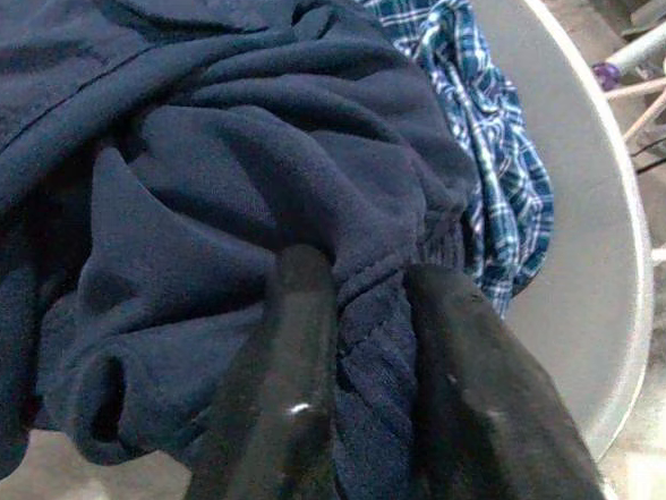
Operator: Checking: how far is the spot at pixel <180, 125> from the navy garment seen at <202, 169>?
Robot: Roughly 15mm.
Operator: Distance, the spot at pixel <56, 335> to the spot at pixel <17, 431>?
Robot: Roughly 30mm.
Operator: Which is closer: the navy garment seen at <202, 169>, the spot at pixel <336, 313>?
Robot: The spot at pixel <336, 313>.
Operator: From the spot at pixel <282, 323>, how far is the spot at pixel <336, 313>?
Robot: Roughly 13mm.
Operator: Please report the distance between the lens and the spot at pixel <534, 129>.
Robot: Roughly 327mm.
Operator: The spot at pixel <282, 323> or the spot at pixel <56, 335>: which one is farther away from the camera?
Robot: The spot at pixel <56, 335>.
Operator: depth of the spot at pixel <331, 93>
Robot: Roughly 134mm.
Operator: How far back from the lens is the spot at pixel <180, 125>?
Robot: Roughly 121mm.
